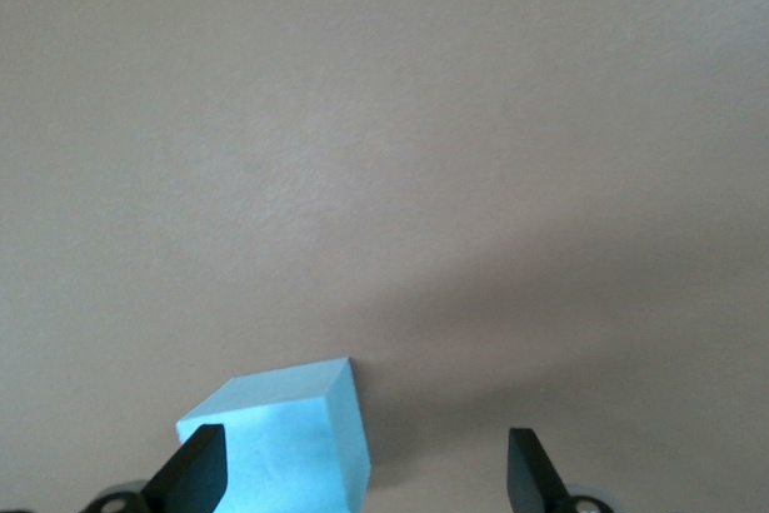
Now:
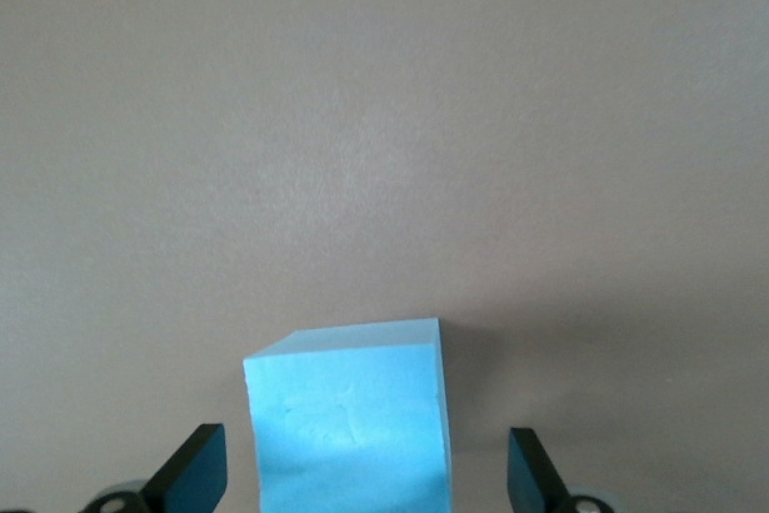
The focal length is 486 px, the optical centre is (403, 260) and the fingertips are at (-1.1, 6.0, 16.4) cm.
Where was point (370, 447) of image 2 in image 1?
[283, 480]
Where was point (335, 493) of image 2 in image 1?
out of view
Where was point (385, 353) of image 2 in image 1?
[289, 407]
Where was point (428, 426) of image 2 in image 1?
[327, 462]
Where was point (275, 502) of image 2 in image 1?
out of view
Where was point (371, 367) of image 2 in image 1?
[279, 419]
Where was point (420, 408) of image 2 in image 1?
[320, 447]
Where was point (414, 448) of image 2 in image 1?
[318, 478]
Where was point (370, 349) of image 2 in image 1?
[276, 405]
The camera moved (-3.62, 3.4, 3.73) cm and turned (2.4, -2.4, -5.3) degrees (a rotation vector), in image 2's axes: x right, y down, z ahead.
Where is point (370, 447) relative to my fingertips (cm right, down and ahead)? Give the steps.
Match in image 1: (283, 480)
Lens distortion: small
Corrected for the turn = (283, 480) rotated by (-2.4, 2.4, 5.3) degrees = (281, 491)
Shift in x = 281 - 370 = -89 px
Pixels from centre = 281 - 403 = -122 px
Depth = (focal length * move right - pixels from centre * move ahead) / shift = (486 * (-3.62) - (-122) * 3.73) / (-89) = (-1759.32 - (-455.06)) / (-89) = -1304.26 / (-89) = 14.7 cm
Right of the camera = (x - centre x) * depth / focal length = (370 - 403) * 14.7 / 486 = -1.0 cm
Down from the camera = (y - centre y) * depth / focal length = (447 - 260) * 14.7 / 486 = 5.7 cm
Offset = (right, down, depth) - fingertips = (-1.0, 5.7, 14.7) - (-1.1, 6.0, 16.4) = (0.1, -0.3, -1.7) cm
Would the fingertips close on that exact spot? yes
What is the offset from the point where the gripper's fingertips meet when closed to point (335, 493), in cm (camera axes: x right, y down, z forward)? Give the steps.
Match in image 1: out of view, so can't triangulate
Estimated depth ≈ 14.7 cm
Right of the camera = (x - centre x) * depth / focal length = (335 - 403) * 14.7 / 486 = -2.1 cm
Down from the camera = (y - centre y) * depth / focal length = (493 - 260) * 14.7 / 486 = 7.0 cm
Offset = (right, down, depth) - fingertips = (-2.1, 7.0, 14.7) - (-1.1, 6.0, 16.4) = (-1.0, 1.0, -1.7) cm
Would the fingertips close on that exact spot? yes
